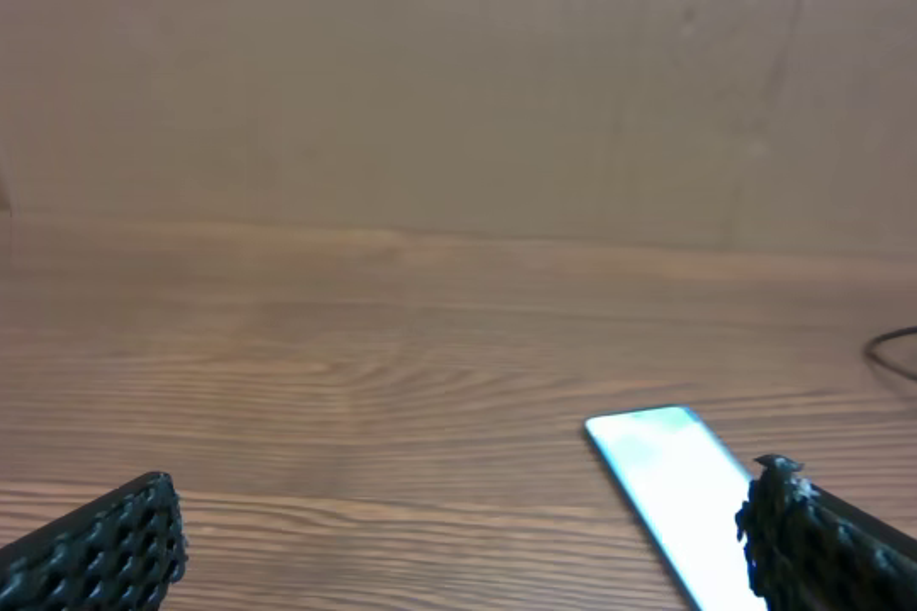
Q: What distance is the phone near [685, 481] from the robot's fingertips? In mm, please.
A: 261
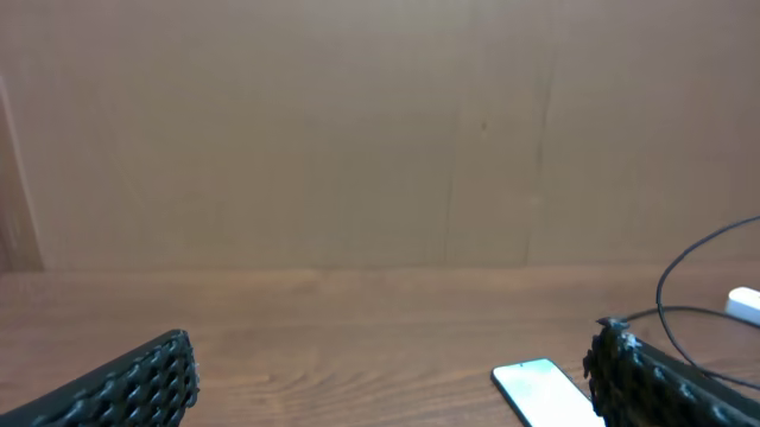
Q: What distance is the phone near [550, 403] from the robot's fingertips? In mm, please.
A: 350
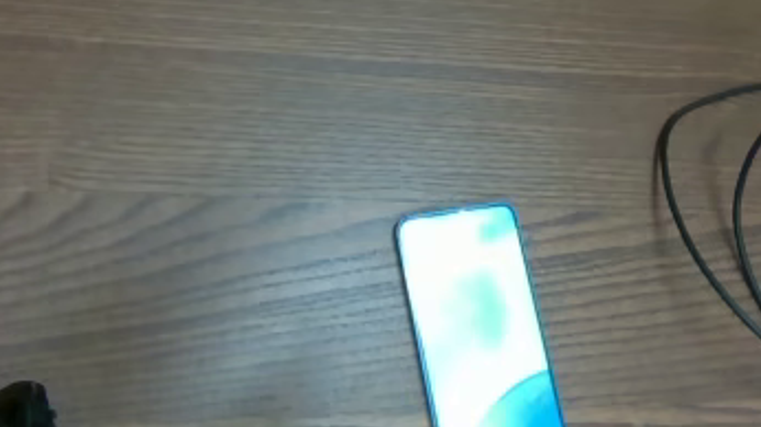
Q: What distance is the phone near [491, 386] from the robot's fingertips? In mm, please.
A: 323
